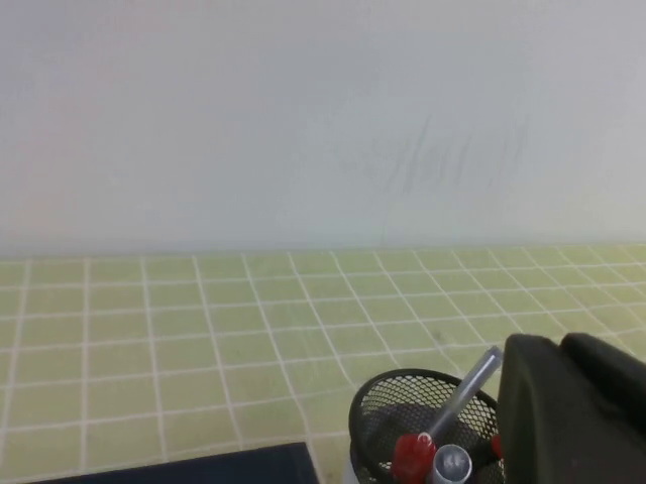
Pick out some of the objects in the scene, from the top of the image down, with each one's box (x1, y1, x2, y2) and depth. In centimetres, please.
- red and silver utensil: [392, 346, 503, 484]; 25.9 cm
- black mesh cup: [349, 369, 505, 484]; 34.9 cm

